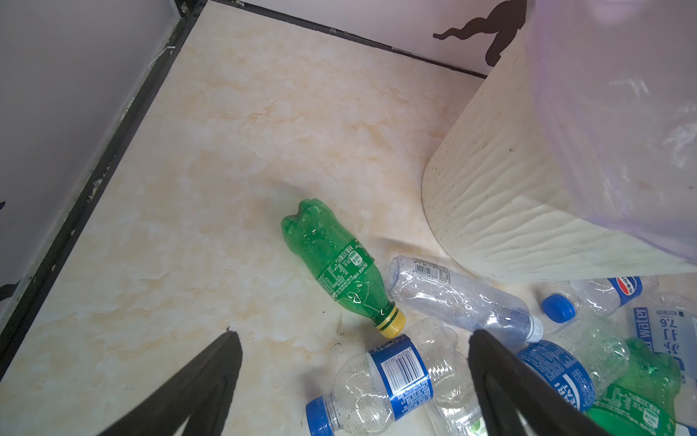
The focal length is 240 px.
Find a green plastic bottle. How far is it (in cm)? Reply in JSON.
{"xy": [332, 253], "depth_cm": 24.9}
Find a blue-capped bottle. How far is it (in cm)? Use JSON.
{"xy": [415, 370], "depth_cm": 22.4}
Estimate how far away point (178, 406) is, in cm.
6.4
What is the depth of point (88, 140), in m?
0.322
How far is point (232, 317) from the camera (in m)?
0.259
